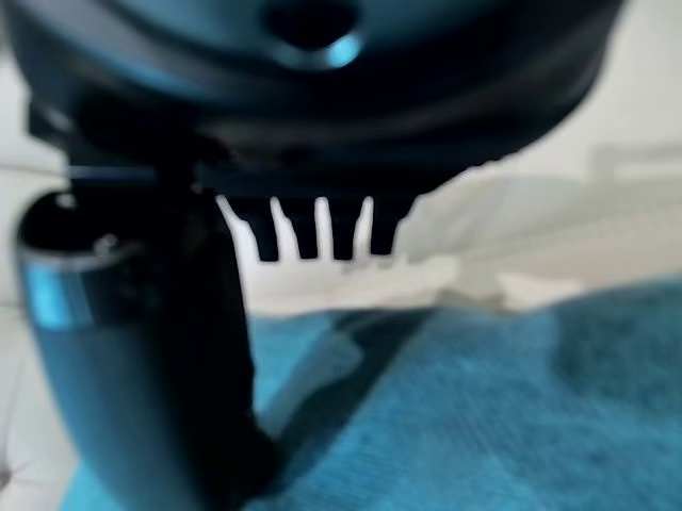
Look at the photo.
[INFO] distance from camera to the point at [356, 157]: 6.1 centimeters
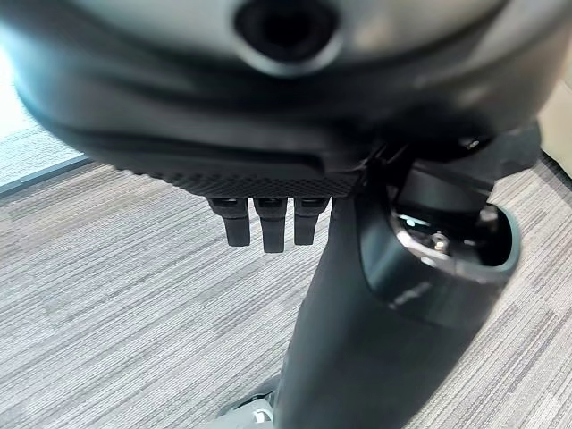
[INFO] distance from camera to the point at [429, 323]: 6.5 centimeters
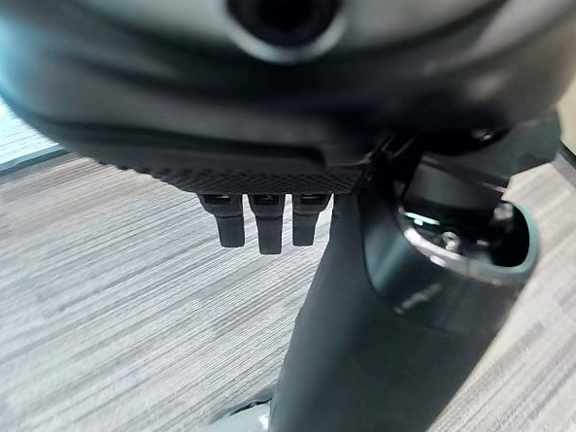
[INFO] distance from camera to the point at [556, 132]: 6.4 centimeters
